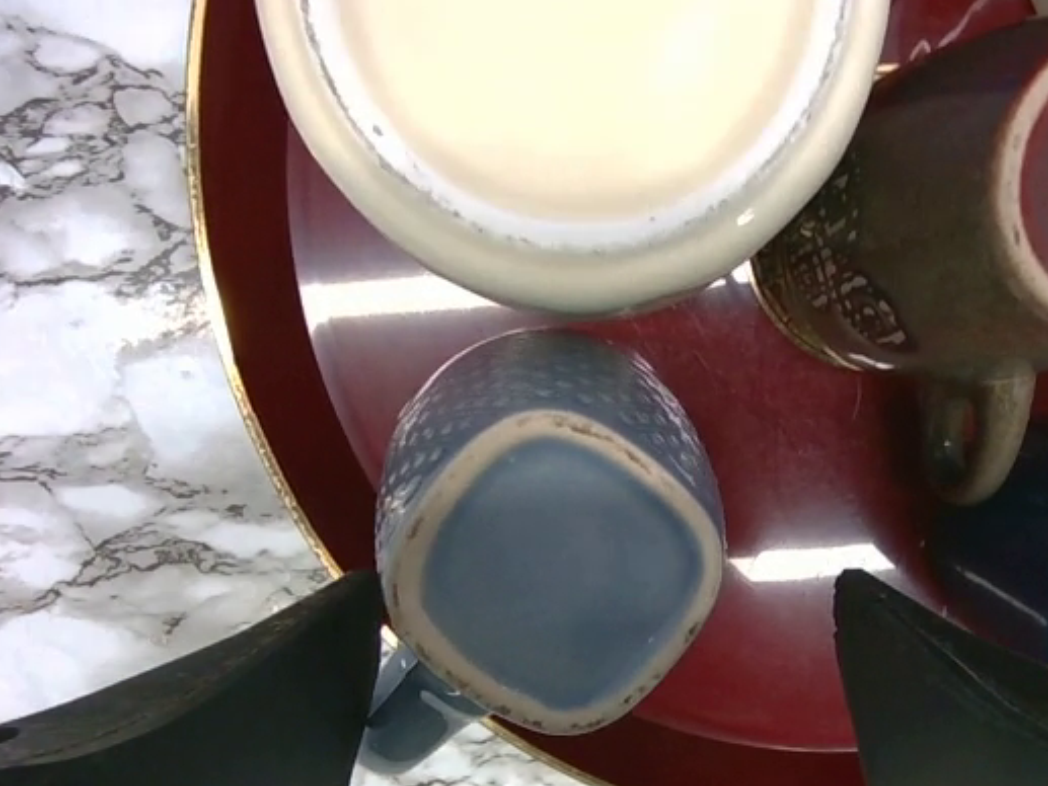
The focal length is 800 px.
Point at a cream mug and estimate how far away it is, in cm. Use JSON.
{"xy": [572, 154], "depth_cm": 10.4}
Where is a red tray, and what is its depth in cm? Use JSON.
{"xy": [333, 323], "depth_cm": 18.6}
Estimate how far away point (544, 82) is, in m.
0.10
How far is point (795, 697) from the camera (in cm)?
21.6
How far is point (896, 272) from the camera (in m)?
0.13
